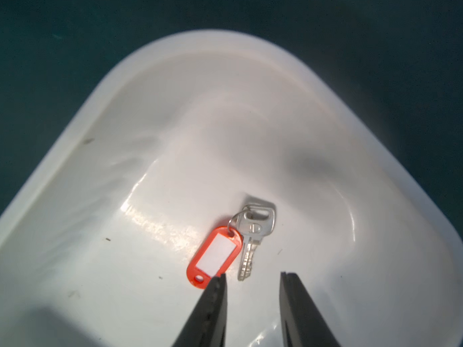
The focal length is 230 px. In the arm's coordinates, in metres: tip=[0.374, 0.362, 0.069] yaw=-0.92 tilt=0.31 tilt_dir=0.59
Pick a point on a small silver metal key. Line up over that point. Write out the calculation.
Small silver metal key: at (254, 232)
Going straight down, the gripper lands at: (248, 240)
Error right in the picture: about 0.004 m
Error up in the picture: about 0.004 m
Picture right, in the arm's axes = (cos(yaw), sin(yaw)) = (cos(-0.92), sin(-0.92)) = (0.606, -0.796)
Picture up, in the arm's axes = (-sin(yaw), cos(yaw)) = (0.796, 0.606)
Move = error right * picture right + error up * picture up = 0.004 * (0.606, -0.796) + 0.004 * (0.796, 0.606) = (0.006, -0.001) m
New position = tip + move = (0.374, 0.362) + (0.006, -0.001) = (0.380, 0.361) m
Distance to move = sqrt(0.006^2 + (-0.001)^2) = 0.006 m
Lined up already (within 0.02 m)? 0.006 < 0.02, so yes
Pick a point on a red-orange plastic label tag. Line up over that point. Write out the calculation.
Red-orange plastic label tag: at (214, 255)
Going straight down, the gripper lands at: (248, 240)
Error right in the picture: about -0.021 m
Error up in the picture: about -0.010 m
Picture right, in the arm's axes = (cos(yaw), sin(yaw)) = (cos(-0.92), sin(-0.92)) = (0.606, -0.796)
Picture up, in the arm's axes = (-sin(yaw), cos(yaw)) = (0.796, 0.606)
Move = error right * picture right + error up * picture up = -0.021 * (0.606, -0.796) + (-0.010) * (0.796, 0.606) = (-0.021, 0.011) m
New position = tip + move = (0.374, 0.362) + (-0.021, 0.011) = (0.353, 0.373) m
Distance to move = sqrt((-0.021)^2 + 0.011^2) = 0.024 m
Lined up already (within 0.02 m)? 0.024 >= 0.02, so no
